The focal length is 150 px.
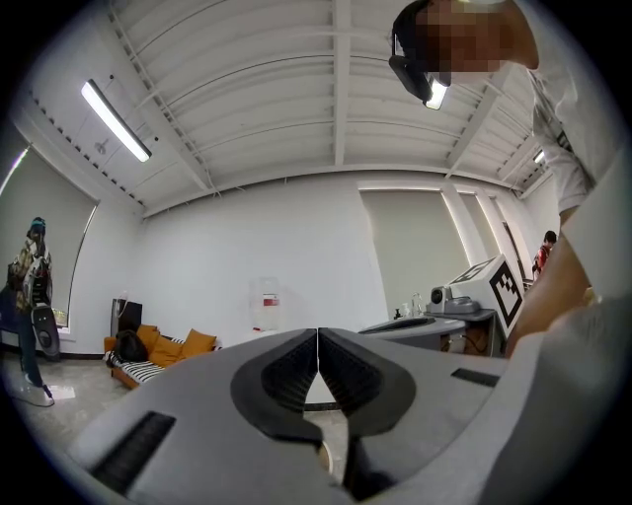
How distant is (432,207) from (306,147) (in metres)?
2.022

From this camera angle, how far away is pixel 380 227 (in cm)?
179.6

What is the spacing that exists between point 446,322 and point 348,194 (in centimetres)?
198.8

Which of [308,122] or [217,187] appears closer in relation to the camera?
[308,122]

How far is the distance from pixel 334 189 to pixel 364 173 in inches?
23.31

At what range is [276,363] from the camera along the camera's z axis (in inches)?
2.41

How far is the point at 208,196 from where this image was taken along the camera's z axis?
7.063 ft

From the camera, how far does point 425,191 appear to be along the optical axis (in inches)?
79.29

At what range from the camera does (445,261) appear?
157.4 centimetres

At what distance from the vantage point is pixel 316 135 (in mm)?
1604

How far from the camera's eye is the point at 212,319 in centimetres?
142.5

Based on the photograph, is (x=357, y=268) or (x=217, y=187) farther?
(x=217, y=187)

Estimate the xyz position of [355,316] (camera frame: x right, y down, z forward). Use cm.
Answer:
(37.5, 61.4, 135.3)

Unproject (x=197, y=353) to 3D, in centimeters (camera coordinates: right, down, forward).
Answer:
(-122.1, 103.1, 110.1)

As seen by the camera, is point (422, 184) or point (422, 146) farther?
point (422, 184)

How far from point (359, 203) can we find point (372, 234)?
0.431 meters

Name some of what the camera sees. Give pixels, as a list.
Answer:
- orange sofa (162, 350)

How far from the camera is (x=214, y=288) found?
1.558 m
